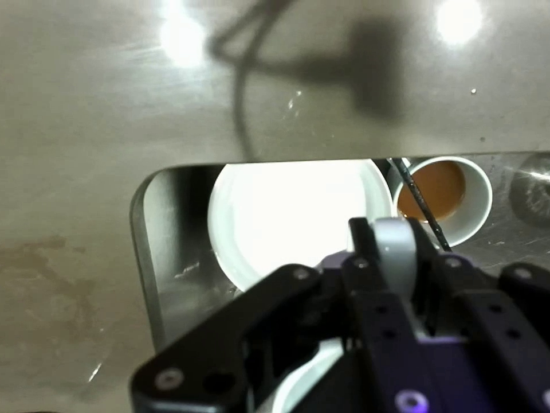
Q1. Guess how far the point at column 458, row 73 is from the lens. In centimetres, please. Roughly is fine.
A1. Maybe 21 centimetres.

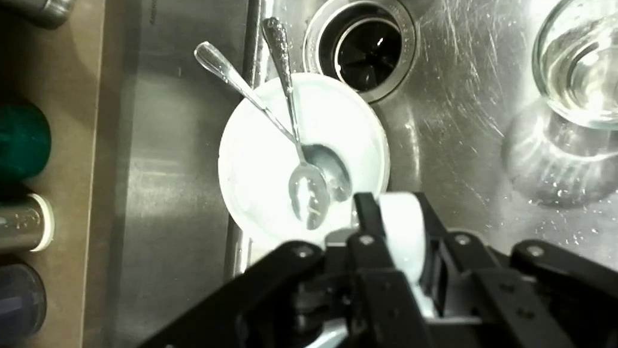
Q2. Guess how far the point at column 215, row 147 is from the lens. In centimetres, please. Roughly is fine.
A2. Maybe 46 centimetres.

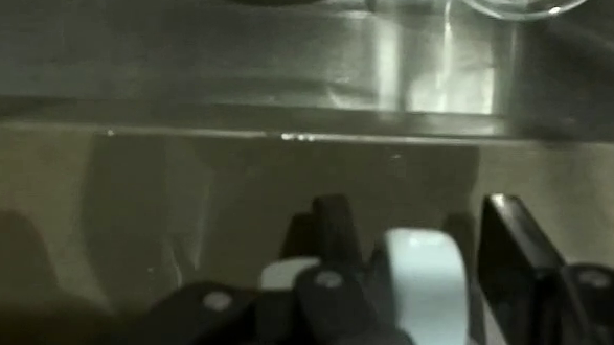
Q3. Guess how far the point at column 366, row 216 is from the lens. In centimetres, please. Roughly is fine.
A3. Maybe 19 centimetres.

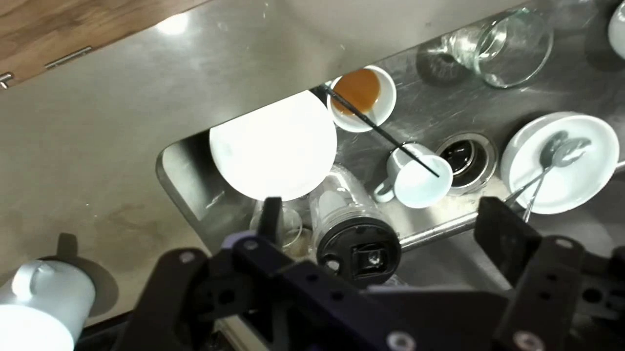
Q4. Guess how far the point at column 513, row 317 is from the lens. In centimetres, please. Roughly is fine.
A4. Maybe 8 centimetres.

